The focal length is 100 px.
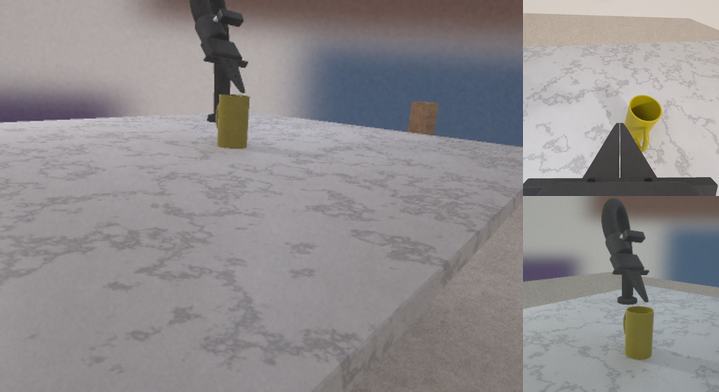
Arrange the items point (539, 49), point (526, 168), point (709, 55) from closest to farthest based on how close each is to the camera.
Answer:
point (526, 168) → point (539, 49) → point (709, 55)

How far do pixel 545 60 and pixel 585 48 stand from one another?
21.0 cm

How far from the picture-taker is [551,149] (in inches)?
9.28

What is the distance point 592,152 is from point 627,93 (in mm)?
220

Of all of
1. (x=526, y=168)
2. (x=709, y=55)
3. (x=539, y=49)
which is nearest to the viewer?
(x=526, y=168)

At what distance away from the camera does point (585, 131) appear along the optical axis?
10.62 inches

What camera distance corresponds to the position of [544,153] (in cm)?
22.8

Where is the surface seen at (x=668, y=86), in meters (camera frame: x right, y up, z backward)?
(0.199, 0.048, -0.422)

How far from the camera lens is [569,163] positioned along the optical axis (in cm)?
22.1

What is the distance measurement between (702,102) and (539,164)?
0.53 m

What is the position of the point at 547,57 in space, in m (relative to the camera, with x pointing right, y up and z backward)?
(-0.357, 0.199, -0.490)

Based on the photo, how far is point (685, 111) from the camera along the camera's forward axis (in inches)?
13.49

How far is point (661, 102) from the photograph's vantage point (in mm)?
359

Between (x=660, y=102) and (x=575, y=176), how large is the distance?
318mm

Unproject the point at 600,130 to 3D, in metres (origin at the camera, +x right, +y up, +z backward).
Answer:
(-0.058, -0.090, -0.274)

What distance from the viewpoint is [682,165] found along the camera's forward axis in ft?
0.78

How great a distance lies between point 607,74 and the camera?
0.44 metres

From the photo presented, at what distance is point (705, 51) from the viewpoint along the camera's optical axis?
0.69 meters

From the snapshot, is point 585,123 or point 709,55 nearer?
point 585,123

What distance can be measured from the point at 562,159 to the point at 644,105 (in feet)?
0.74

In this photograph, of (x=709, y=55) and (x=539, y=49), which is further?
(x=709, y=55)

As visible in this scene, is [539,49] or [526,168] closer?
[526,168]

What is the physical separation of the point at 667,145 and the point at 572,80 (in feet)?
1.29
